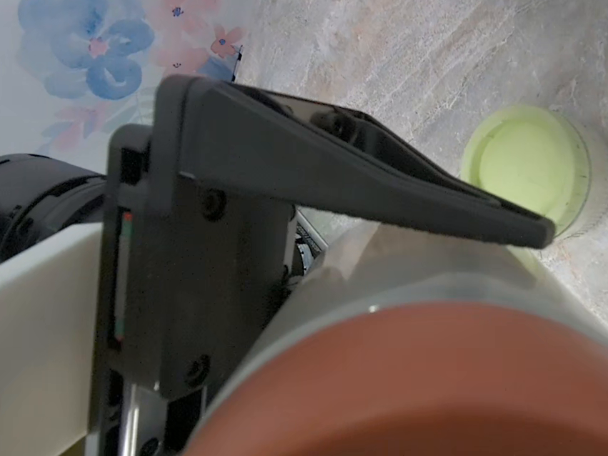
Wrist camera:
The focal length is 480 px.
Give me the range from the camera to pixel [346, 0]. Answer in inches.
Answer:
19.3 in
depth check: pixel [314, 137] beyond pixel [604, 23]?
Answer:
no
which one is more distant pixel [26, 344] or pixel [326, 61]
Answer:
pixel [326, 61]
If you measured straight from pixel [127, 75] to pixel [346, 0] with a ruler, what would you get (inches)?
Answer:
12.4 in
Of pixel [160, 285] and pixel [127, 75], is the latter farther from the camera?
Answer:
yes
